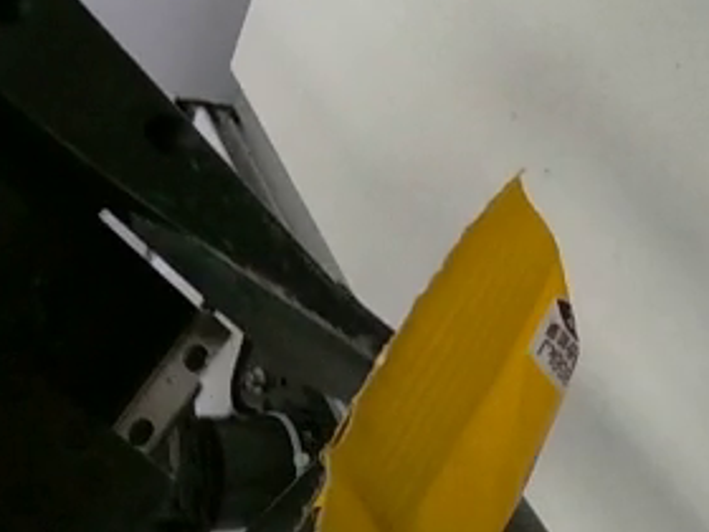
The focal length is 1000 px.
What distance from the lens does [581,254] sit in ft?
1.24

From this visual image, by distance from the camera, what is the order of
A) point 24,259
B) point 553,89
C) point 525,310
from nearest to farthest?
point 525,310, point 24,259, point 553,89

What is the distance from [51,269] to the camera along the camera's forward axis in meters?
0.20

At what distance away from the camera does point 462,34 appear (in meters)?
0.46

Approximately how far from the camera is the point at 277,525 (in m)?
0.11

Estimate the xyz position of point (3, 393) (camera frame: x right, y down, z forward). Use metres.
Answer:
(-0.062, 0.023, 0.182)

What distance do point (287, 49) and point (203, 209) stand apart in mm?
473

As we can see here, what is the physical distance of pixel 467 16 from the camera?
1.511ft

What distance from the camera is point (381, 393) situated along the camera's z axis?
10.9 centimetres

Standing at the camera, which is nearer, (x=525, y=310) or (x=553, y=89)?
(x=525, y=310)

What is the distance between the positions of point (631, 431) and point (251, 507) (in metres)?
0.23

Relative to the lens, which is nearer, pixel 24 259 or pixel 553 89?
pixel 24 259

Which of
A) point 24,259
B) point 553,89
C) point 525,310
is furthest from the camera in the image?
point 553,89

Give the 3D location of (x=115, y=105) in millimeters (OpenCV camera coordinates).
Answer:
(-40, -27, 177)

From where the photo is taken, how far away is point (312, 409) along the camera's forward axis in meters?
0.55

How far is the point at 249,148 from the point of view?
0.67m

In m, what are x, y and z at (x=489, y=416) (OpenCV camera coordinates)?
(0.015, 0.017, 0.109)

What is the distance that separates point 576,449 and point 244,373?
281 millimetres

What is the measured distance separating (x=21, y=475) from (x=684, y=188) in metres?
0.24

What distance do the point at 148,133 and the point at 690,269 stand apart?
0.21m

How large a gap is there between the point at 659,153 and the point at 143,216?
0.22 metres

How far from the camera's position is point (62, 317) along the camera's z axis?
0.20 metres

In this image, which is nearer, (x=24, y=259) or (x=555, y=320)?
(x=555, y=320)
